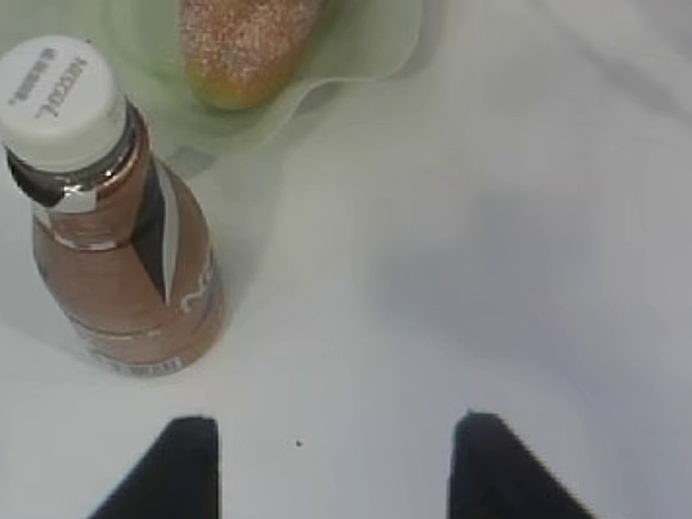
Prompt: Report the depth value at the spot at <209, 307>.
Response: 343 mm

Prompt: is the camera less than 680 mm away from the spot at <8, 348>
Response: yes

Prompt: What's the distance to the spot at <650, 129> from the camera position?
Response: 418 mm

